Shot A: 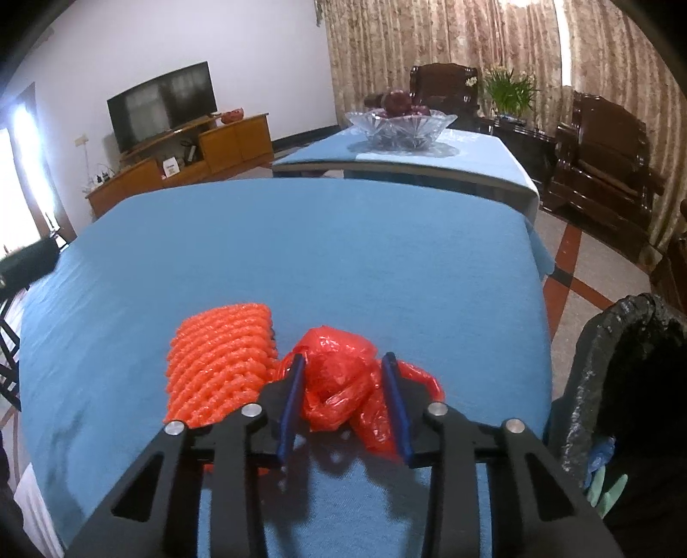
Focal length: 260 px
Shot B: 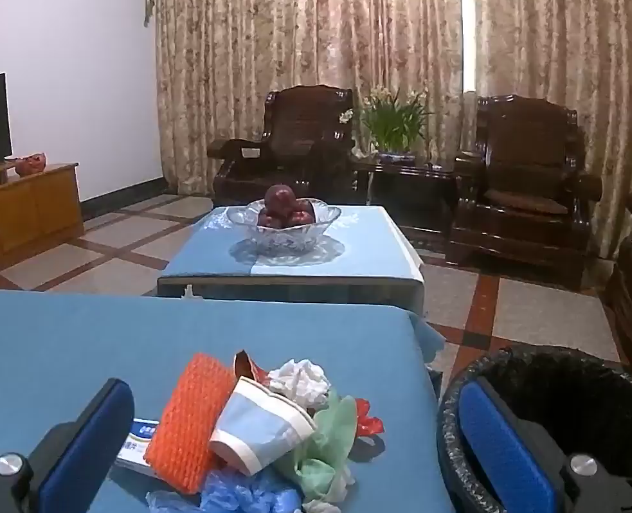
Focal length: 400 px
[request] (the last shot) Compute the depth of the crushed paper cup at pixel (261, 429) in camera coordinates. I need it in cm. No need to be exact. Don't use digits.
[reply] thirty-one centimetres
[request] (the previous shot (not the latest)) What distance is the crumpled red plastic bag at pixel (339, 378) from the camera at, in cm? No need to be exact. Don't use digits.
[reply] eleven centimetres
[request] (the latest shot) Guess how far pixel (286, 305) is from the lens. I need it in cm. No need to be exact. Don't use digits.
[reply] sixty-eight centimetres
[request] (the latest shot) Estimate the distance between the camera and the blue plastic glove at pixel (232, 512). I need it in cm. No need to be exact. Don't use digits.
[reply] twenty-eight centimetres
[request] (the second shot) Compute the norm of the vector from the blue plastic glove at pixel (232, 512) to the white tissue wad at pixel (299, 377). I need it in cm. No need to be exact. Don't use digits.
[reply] fifteen centimetres
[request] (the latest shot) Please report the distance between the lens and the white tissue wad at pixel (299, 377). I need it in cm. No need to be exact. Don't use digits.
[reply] thirty-seven centimetres
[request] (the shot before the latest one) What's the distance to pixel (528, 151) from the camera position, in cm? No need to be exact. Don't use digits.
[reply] one hundred thirty-three centimetres
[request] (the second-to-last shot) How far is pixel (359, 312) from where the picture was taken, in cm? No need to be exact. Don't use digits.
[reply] nineteen centimetres
